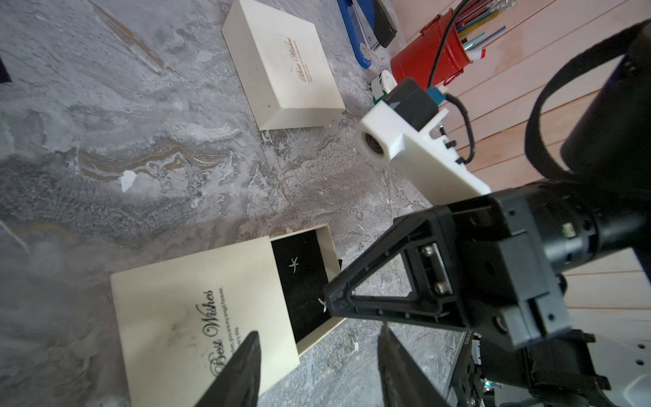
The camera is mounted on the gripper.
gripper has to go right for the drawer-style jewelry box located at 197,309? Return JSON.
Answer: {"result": false}
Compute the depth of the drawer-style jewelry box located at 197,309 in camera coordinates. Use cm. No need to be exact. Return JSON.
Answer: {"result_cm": 11}
